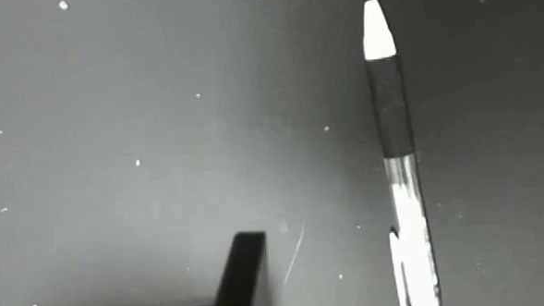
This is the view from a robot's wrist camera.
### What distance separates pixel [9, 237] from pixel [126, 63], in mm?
Approx. 81 millimeters

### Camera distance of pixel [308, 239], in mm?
Approx. 253 millimeters

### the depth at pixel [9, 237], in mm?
Approx. 262 millimeters

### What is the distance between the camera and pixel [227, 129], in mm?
Approx. 246 millimeters

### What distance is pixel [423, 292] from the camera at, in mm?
Approx. 253 millimeters

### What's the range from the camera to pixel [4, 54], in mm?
Approx. 247 millimeters

